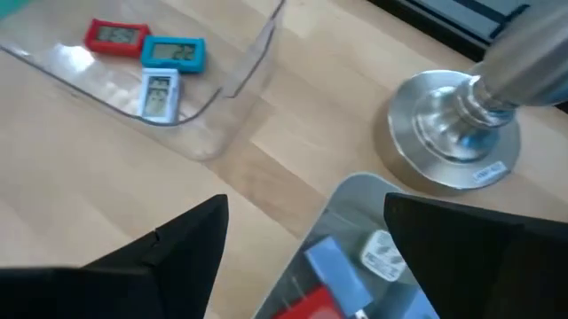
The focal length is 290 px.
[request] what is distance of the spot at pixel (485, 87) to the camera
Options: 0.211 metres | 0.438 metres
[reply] 0.211 metres
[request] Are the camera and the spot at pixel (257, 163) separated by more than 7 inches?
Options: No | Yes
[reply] Yes
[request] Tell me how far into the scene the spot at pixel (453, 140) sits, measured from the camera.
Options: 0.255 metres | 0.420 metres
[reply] 0.255 metres
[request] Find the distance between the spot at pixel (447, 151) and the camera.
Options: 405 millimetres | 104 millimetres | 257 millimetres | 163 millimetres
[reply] 257 millimetres
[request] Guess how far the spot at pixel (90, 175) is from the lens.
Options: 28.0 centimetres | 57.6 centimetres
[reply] 28.0 centimetres
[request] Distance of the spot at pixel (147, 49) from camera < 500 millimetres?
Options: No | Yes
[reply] Yes
